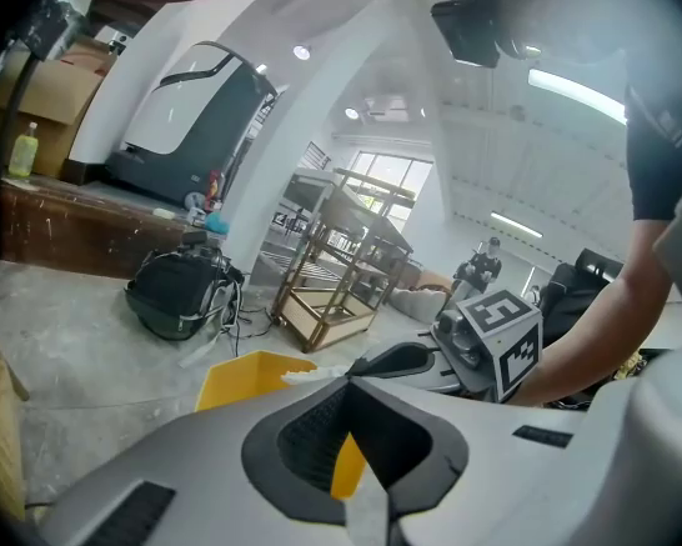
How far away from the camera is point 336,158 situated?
23.131 ft

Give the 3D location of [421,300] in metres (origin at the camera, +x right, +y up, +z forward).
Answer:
(1.140, -0.385, 2.515)

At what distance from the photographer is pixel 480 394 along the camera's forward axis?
0.121 m

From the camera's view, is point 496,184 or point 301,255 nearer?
point 301,255

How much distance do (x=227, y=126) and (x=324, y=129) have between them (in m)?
7.120

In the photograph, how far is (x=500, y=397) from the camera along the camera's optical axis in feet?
0.372

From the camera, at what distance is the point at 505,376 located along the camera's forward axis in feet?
0.368

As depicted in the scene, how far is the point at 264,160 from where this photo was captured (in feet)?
2.788

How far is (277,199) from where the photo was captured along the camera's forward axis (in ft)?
3.303

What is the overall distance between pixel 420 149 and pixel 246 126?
622.6 centimetres

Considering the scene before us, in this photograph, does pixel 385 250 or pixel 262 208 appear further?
pixel 385 250

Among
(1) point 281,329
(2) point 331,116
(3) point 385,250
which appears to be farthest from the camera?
(2) point 331,116

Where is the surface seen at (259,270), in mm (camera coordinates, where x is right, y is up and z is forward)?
(-558, 20, 1242)

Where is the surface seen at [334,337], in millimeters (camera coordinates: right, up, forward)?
(-37, -331, 926)

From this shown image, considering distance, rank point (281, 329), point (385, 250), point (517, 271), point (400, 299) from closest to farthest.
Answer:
point (281, 329) < point (385, 250) < point (400, 299) < point (517, 271)

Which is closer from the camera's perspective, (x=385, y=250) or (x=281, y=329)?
(x=281, y=329)

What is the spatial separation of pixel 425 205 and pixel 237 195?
5.489 metres

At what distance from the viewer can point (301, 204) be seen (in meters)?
1.260

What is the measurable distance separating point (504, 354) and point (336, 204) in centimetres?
87.3

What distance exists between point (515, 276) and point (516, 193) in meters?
2.785

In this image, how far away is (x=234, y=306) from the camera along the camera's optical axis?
70.2 cm

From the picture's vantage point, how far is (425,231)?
5099 mm

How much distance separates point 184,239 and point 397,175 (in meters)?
6.633
